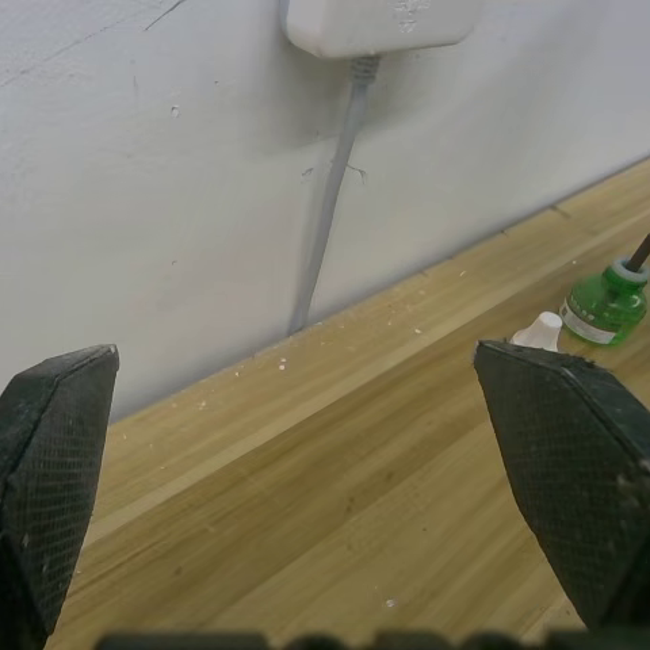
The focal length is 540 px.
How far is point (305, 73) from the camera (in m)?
0.236
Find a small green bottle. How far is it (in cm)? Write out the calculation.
Position in the image: (607, 301)
Edges: (604, 270), (638, 322)
Size in the image = √((638 − 604)² + (322 − 270)²) = 62 px
True size ≈ 4.0 cm
Depth = focal length × true size ÷ size in the image = 540 × 4.0 ÷ 62 = 34.8 cm
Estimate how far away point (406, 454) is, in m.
0.286
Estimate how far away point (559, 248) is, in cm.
43.4
